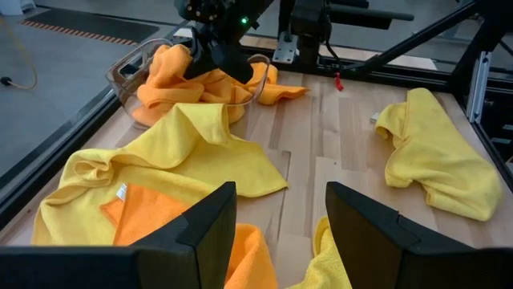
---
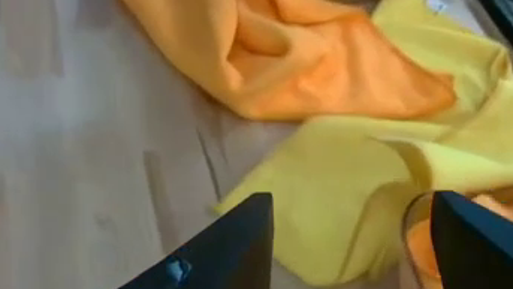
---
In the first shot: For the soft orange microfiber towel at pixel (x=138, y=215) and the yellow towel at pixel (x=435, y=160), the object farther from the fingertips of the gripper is the yellow towel.
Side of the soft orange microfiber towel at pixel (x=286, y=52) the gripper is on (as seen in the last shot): right
